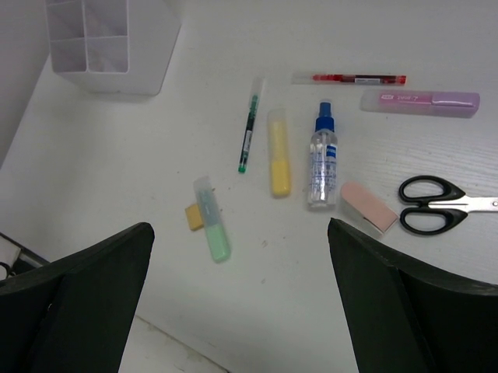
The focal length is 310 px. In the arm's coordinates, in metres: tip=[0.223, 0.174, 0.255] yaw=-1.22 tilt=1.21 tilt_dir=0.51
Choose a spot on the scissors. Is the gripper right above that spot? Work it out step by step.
Scissors: pixel (452, 205)
Spot straight below the gripper: (325, 260)
Gap right in the picture ≈ 0.135 m
Gap up in the picture ≈ 0.049 m
Picture right, in the arm's axes = (cos(yaw), sin(yaw)) = (cos(-1.22), sin(-1.22)) = (0.344, -0.939)
Picture up, in the arm's axes = (-sin(yaw), cos(yaw)) = (0.939, 0.344)
Move = gap right × picture right + gap up × picture up = 0.135 × (0.344, -0.939) + 0.049 × (0.939, 0.344) = (0.092, -0.110) m
Goal = tip + move = (0.223, 0.174) + (0.092, -0.110) = (0.315, 0.064) m
Length of the move = √(0.092² + (-0.110)²) = 0.143 m
Lined up (within 0.02 m)? 0.143 ≥ 0.02, so no
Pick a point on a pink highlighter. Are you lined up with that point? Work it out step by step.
Pink highlighter: pixel (441, 104)
Spot straight below the gripper: (325, 260)
Gap right in the picture ≈ 0.142 m
Gap up in the picture ≈ 0.158 m
Picture right, in the arm's axes = (cos(yaw), sin(yaw)) = (cos(-1.22), sin(-1.22)) = (0.344, -0.939)
Picture up, in the arm's axes = (-sin(yaw), cos(yaw)) = (0.939, 0.344)
Move = gap right × picture right + gap up × picture up = 0.142 × (0.344, -0.939) + 0.158 × (0.939, 0.344) = (0.197, -0.079) m
Goal = tip + move = (0.223, 0.174) + (0.197, -0.079) = (0.420, 0.095) m
Length of the move = √(0.197² + (-0.079)²) = 0.212 m
Lined up (within 0.02 m)? 0.212 ≥ 0.02, so no
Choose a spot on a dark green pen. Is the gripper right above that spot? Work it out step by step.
Dark green pen: pixel (257, 89)
Spot straight below the gripper: (325, 260)
Gap right in the picture ≈ -0.076 m
Gap up in the picture ≈ 0.242 m
Picture right, in the arm's axes = (cos(yaw), sin(yaw)) = (cos(-1.22), sin(-1.22)) = (0.344, -0.939)
Picture up, in the arm's axes = (-sin(yaw), cos(yaw)) = (0.939, 0.344)
Move = gap right × picture right + gap up × picture up = -0.076 × (0.344, -0.939) + 0.242 × (0.939, 0.344) = (0.201, 0.155) m
Goal = tip + move = (0.223, 0.174) + (0.201, 0.155) = (0.424, 0.329) m
Length of the move = √(0.201² + 0.155²) = 0.254 m
Lined up (within 0.02 m)? 0.254 ≥ 0.02, so no
